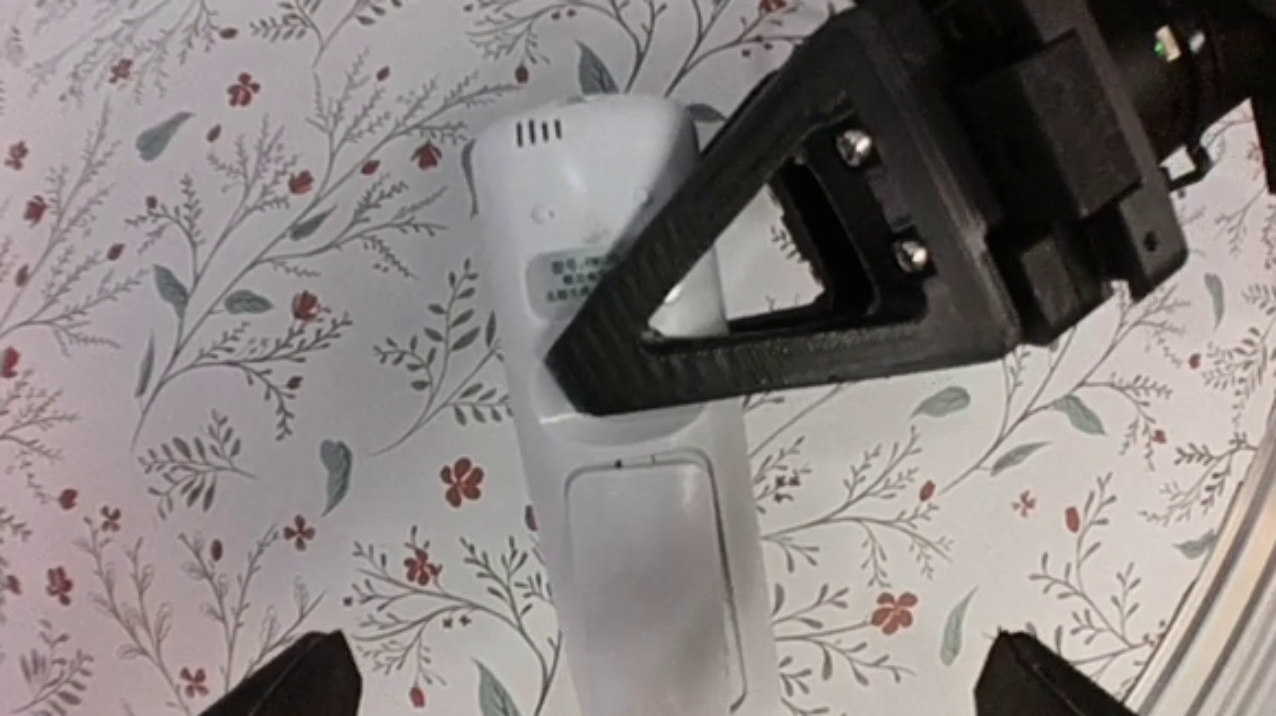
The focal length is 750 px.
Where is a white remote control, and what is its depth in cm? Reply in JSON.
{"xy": [640, 495], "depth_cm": 13.7}
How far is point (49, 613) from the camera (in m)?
0.231
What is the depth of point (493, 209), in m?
0.137
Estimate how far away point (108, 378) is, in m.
0.258
